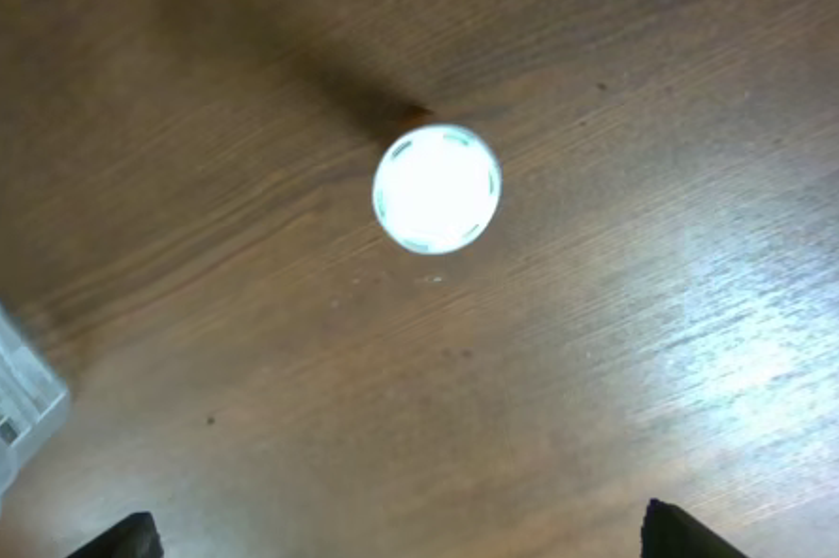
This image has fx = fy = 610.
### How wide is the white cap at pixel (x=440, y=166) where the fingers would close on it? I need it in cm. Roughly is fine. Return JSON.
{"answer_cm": 3}

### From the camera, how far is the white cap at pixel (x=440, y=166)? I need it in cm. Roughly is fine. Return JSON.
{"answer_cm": 16}

